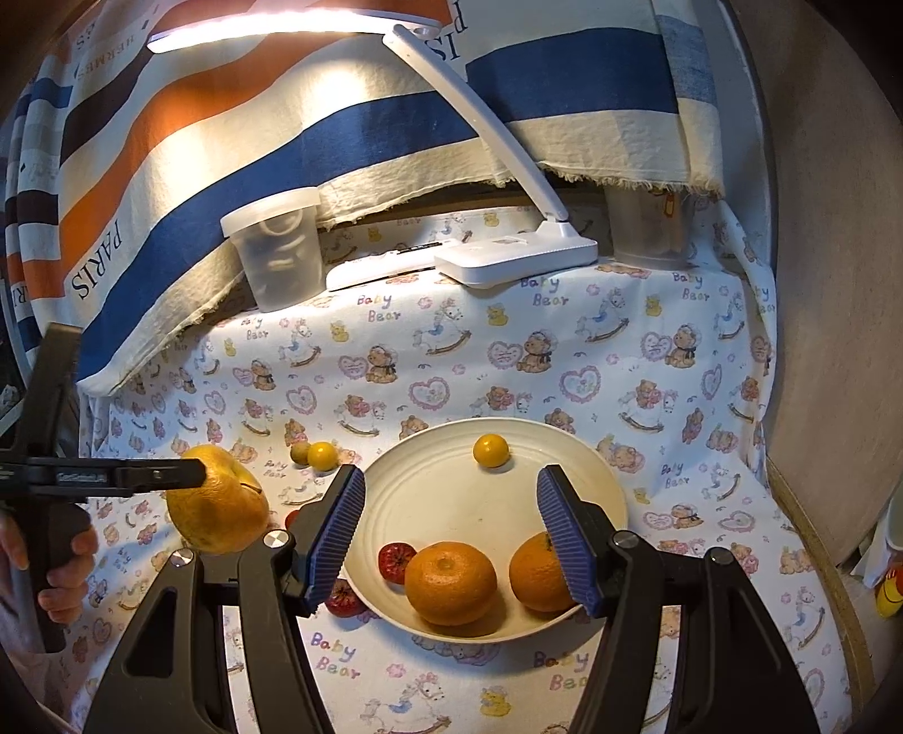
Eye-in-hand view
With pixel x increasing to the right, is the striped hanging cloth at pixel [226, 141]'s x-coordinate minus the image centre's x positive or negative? Negative.
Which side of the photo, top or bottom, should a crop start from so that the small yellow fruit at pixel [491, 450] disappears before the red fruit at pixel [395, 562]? Top.
